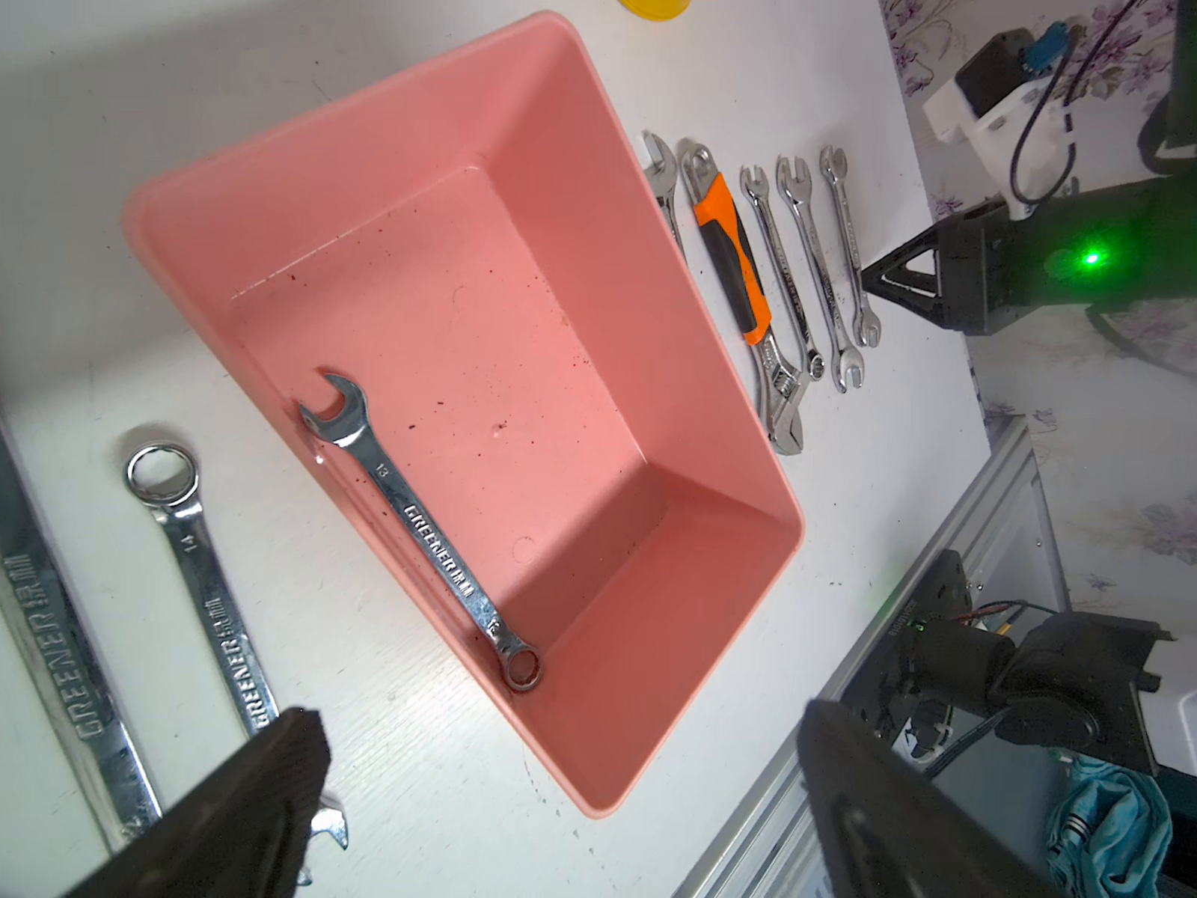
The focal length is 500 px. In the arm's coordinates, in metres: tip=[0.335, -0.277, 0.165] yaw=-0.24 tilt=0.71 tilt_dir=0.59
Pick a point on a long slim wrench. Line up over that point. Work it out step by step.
Long slim wrench: pixel (347, 432)
Where the gripper would land: (449, 619)
Gap right in the picture ≈ -0.023 m
Gap up in the picture ≈ 0.059 m
Picture right, in the arm's axes = (cos(yaw), sin(yaw)) = (cos(-0.24), sin(-0.24)) = (0.971, -0.238)
Picture up, in the arm's axes = (-sin(yaw), cos(yaw)) = (0.238, 0.971)
Move = gap right × picture right + gap up × picture up = -0.023 × (0.971, -0.238) + 0.059 × (0.238, 0.971) = (-0.008, 0.063) m
Target = tip + move = (0.335, -0.277) + (-0.008, 0.063) = (0.327, -0.214) m
Distance to move = √((-0.008)² + 0.063²) = 0.064 m
Already lined up (within 0.02 m)? 0.064 ≥ 0.02, so no
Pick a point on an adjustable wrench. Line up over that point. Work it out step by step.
Adjustable wrench: pixel (721, 229)
Where the gripper would land: (449, 619)
Gap right in the picture ≈ 0.199 m
Gap up in the picture ≈ 0.187 m
Picture right, in the arm's axes = (cos(yaw), sin(yaw)) = (cos(-0.24), sin(-0.24)) = (0.971, -0.238)
Picture up, in the arm's axes = (-sin(yaw), cos(yaw)) = (0.238, 0.971)
Move = gap right × picture right + gap up × picture up = 0.199 × (0.971, -0.238) + 0.187 × (0.238, 0.971) = (0.238, 0.134) m
Target = tip + move = (0.335, -0.277) + (0.238, 0.134) = (0.573, -0.143) m
Distance to move = √(0.238² + 0.134²) = 0.273 m
Already lined up (within 0.02 m)? 0.273 ≥ 0.02, so no
